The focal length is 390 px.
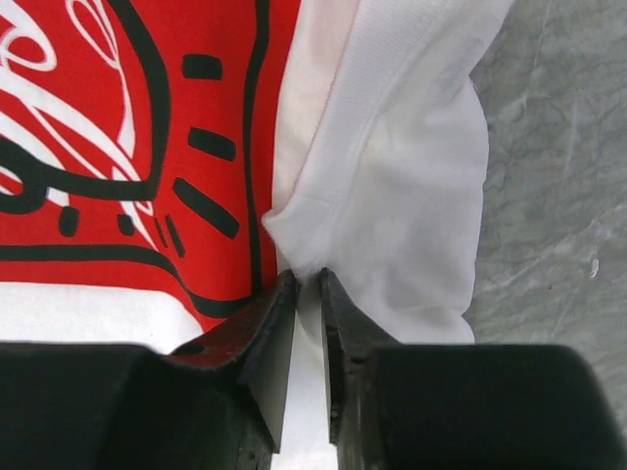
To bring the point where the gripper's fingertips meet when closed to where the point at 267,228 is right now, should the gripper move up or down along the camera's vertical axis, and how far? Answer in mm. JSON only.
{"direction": "up", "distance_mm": 20}

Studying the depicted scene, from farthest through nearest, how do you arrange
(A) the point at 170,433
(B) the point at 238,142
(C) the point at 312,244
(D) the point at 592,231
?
(D) the point at 592,231, (C) the point at 312,244, (B) the point at 238,142, (A) the point at 170,433

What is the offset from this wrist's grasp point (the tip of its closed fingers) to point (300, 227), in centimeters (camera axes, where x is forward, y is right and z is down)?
(-1.2, -0.2, -2.0)

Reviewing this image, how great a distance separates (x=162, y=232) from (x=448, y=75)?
0.108 meters

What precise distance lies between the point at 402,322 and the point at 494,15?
0.116 metres

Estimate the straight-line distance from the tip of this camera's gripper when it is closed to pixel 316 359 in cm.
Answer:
4.5

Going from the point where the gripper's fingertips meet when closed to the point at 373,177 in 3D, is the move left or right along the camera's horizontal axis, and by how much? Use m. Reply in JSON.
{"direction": "right", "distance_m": 0.024}

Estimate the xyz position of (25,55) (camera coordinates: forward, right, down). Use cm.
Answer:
(12.4, -9.6, -5.8)

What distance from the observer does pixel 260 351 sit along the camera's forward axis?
75 mm

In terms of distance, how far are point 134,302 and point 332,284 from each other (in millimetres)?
85

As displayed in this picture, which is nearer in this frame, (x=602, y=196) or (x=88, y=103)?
(x=88, y=103)

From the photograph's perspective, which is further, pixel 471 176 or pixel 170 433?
pixel 471 176

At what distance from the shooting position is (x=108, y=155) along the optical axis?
0.444 ft

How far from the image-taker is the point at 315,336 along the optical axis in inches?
6.46

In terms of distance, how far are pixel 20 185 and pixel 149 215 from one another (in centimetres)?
4.6

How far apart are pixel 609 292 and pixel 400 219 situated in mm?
113

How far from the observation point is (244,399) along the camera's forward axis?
0.204ft

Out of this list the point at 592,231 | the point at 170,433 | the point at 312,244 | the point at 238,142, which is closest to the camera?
the point at 170,433

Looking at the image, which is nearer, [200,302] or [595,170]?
[200,302]

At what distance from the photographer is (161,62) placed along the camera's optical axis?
0.104 metres

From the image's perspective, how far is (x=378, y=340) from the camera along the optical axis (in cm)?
8.2

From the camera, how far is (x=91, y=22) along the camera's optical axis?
0.122m

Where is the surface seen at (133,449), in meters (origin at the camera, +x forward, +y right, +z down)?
(0.033, -0.016, 0.019)

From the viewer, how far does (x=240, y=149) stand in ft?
0.392

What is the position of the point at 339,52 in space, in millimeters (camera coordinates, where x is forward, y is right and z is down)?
(125, 6, -59)

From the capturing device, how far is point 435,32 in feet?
0.376

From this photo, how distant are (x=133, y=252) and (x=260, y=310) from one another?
0.244 feet
